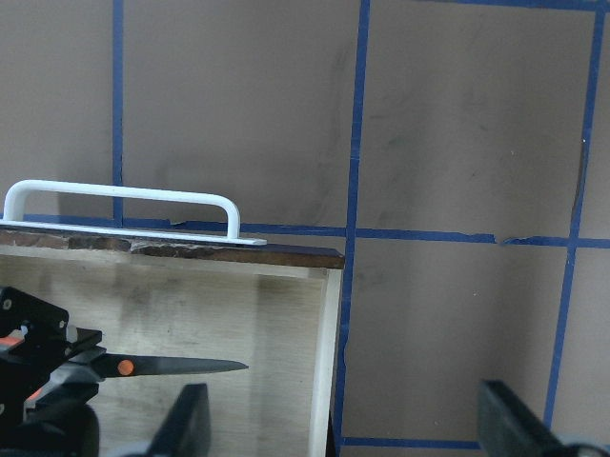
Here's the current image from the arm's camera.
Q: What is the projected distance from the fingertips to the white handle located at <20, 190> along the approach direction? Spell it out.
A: sixteen centimetres
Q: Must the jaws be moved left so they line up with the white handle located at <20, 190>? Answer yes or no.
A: yes
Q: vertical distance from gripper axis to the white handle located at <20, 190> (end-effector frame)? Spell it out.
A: up: seven centimetres
